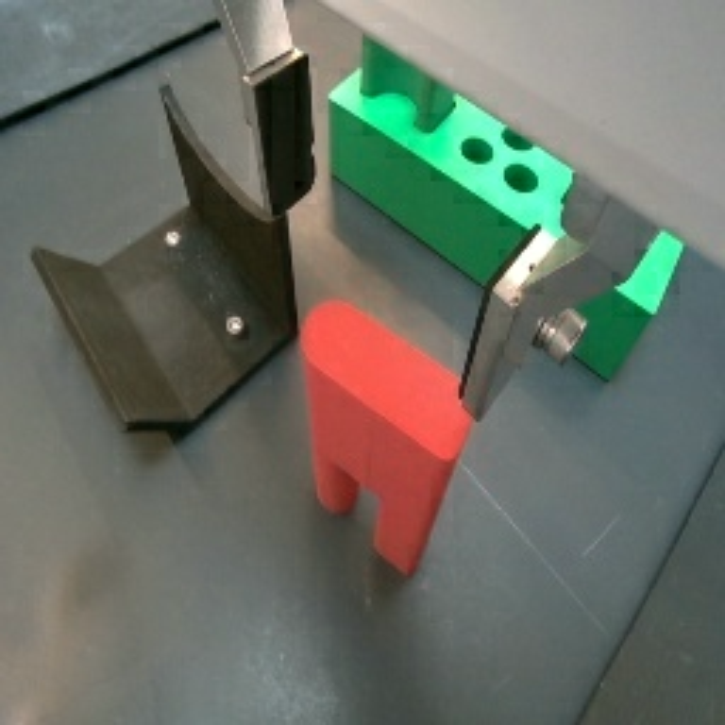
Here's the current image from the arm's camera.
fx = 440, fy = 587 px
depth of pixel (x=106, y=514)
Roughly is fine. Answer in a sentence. That's 0.23 meters.
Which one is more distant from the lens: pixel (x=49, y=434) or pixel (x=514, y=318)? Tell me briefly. Pixel (x=49, y=434), I'd say.
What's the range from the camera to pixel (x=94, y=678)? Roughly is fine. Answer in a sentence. It's about 0.20 meters away.
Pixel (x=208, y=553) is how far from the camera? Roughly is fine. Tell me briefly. Estimated at 0.22 meters.
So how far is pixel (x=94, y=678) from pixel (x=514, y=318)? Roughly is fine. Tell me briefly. Close to 0.21 meters.
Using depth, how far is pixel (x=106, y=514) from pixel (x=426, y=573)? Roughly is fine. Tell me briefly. Best guess: 0.17 meters.
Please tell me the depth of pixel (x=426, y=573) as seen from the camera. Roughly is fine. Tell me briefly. 0.22 meters from the camera.
